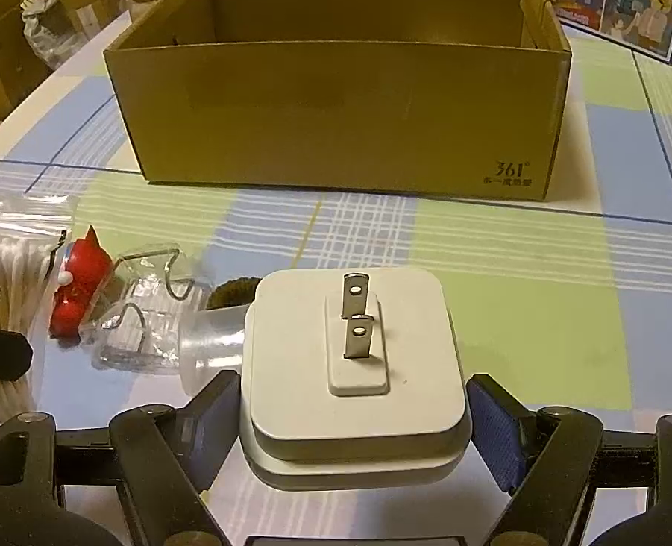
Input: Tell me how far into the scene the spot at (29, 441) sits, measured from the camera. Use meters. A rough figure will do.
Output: 0.08
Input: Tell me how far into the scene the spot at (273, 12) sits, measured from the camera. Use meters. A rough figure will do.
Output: 0.53
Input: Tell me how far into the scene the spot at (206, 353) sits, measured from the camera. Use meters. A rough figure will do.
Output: 0.30
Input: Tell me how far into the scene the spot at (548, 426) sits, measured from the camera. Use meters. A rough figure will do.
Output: 0.10
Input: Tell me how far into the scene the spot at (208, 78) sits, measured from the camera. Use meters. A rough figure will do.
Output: 0.37
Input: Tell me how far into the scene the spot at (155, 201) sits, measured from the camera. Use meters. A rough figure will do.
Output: 0.44
